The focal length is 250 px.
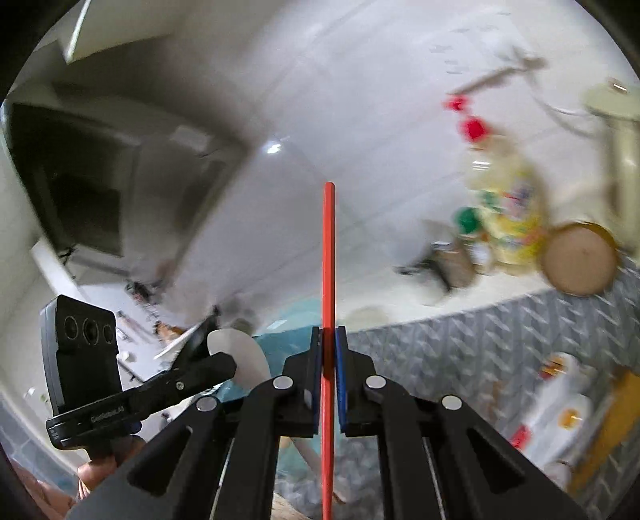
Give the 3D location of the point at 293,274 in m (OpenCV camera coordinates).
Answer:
(-0.088, 0.001, 0.644)

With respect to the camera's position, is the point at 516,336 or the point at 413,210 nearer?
the point at 516,336

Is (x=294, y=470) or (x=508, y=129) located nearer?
(x=508, y=129)

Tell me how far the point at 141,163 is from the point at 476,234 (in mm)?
615

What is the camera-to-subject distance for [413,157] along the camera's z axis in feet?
1.105

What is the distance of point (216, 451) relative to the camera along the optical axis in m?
0.054

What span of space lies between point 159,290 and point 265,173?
41.98 inches

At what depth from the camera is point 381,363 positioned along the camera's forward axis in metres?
0.376

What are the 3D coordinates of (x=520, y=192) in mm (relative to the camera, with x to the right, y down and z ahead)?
(242, -102, 225)

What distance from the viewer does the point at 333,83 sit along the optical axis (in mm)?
294

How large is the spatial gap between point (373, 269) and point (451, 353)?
272 mm

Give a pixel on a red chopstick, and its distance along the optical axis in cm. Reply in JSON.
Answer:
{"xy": [328, 256], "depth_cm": 14.5}

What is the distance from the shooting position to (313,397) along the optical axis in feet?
0.240

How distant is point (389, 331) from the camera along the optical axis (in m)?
0.412

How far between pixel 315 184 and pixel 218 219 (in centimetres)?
31.3

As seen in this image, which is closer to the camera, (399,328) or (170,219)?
(399,328)

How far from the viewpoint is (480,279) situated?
1.154ft

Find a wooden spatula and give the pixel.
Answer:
(608, 424)

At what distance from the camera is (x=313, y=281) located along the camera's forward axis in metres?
0.635
